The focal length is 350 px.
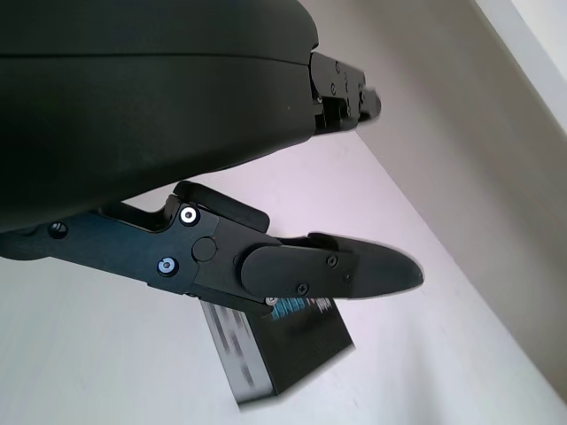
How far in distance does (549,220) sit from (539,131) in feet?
0.37

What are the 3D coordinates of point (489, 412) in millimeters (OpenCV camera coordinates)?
(200, 196, 333)

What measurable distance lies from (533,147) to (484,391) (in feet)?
0.89

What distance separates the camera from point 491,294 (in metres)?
0.49

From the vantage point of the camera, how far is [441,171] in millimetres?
456

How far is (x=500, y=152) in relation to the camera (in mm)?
413

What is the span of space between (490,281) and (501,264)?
1.21 inches

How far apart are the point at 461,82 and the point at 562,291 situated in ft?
0.98

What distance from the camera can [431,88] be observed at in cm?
42.1

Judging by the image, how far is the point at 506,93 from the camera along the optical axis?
380 mm

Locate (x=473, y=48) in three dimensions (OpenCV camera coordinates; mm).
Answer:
(208, -176, 376)

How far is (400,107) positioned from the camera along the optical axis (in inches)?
17.65

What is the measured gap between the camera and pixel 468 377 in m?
0.34

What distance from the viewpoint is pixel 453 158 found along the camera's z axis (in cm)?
44.3

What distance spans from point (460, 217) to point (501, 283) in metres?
0.11

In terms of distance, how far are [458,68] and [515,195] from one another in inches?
6.72

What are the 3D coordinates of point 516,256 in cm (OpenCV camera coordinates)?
(30.9, 6.2, 45.4)

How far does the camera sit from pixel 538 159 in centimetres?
39.6
